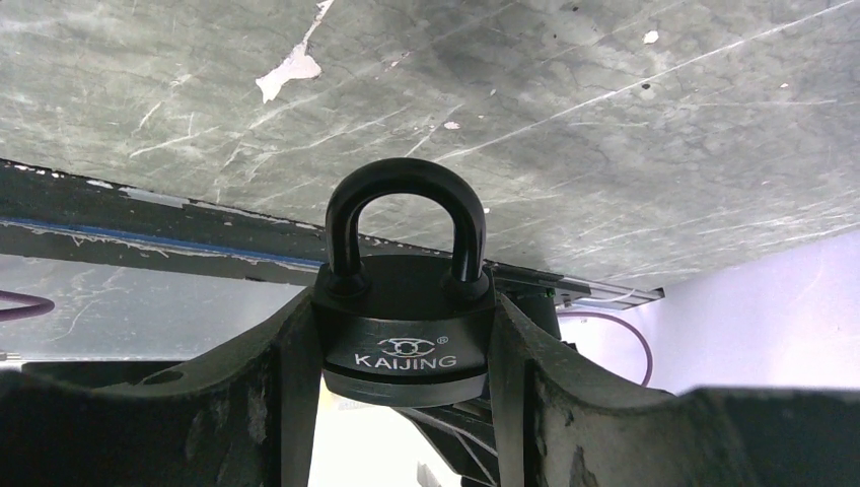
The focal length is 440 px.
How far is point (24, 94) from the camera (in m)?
0.17
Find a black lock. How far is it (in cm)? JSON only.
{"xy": [404, 306], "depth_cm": 12.0}
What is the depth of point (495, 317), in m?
0.12
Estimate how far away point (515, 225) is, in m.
0.35
